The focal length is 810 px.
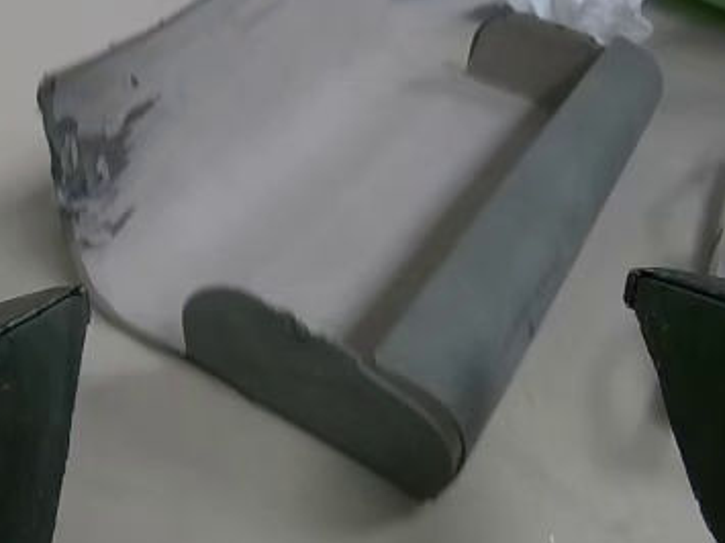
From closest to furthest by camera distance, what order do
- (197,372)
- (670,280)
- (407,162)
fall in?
(670,280) → (197,372) → (407,162)

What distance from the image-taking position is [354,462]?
131mm

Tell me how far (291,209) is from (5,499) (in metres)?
0.111

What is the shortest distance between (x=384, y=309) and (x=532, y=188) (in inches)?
1.42

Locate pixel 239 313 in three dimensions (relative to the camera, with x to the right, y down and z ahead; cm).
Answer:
(-1.9, 0.6, 12.3)

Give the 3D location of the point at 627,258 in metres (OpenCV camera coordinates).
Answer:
(0.058, -0.003, 0.185)

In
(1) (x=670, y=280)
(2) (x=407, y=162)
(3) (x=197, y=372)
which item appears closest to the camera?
(1) (x=670, y=280)

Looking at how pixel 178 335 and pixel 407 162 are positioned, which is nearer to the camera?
pixel 178 335

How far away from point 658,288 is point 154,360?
0.266 ft

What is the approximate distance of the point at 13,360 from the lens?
76 millimetres

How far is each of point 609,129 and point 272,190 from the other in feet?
0.244

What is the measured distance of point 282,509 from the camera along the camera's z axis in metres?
0.123

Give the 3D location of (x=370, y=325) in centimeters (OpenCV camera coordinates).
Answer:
(0.1, 1.0, 15.6)

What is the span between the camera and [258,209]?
0.173 metres

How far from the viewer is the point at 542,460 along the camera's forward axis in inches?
5.48

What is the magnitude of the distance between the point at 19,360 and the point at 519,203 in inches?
3.89

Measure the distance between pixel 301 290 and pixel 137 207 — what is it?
0.036 m

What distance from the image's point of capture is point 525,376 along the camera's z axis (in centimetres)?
15.2

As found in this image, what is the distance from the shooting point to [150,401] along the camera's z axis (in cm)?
13.2

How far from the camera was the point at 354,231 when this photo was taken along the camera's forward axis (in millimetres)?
175

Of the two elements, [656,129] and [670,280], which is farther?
[656,129]

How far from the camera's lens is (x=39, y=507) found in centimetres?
8.2

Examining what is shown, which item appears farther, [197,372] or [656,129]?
[656,129]
